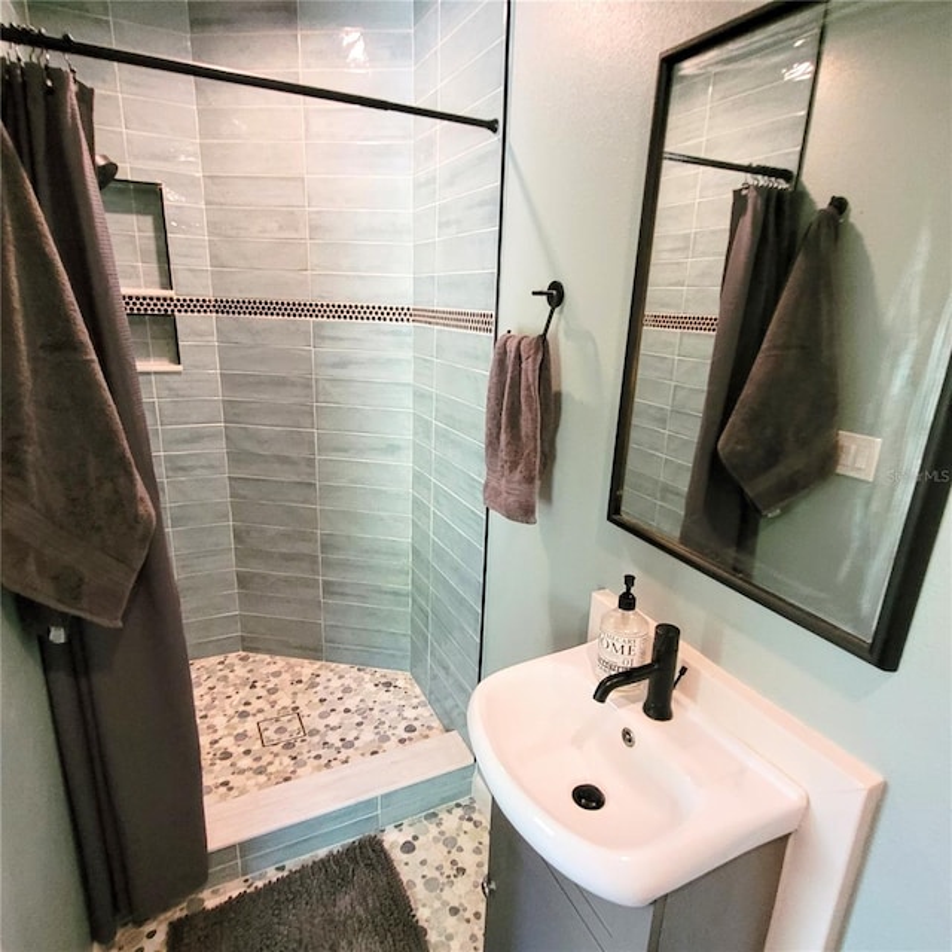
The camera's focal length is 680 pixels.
depth from camera for the white pedestal sink located at (674, 786)
In millimeters, please. Digits only. -> 954
Tell me how far into the scene the gray bath mat sits, measured from the camera. In millimeters, please. Digits only. -> 1498
For this image, determine the depth of the soap dispenser. In millimeters, please. Digits only. -> 1052
So is point (226, 351) further from the camera than 5000 millimeters, would you say? Reply YES or NO. -> NO
How far from the camera would you say point (725, 525) is (millimeters)? Digits only. -> 1012
